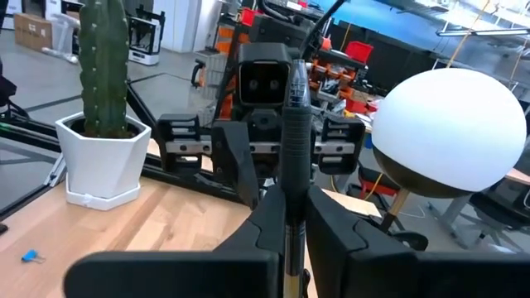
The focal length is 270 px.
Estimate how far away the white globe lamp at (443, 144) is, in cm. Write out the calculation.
Real size ≈ 18.2 cm
Edge pixels: (417, 75), (463, 195)
Size in the image = √((463 - 417)² + (195 - 75)²) = 129 px
Depth = focal length × real size / size in the image = 270 × 18.2 / 129 = 38.1 cm
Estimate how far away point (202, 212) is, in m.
0.547
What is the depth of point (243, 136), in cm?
21.4
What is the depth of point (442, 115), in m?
0.353
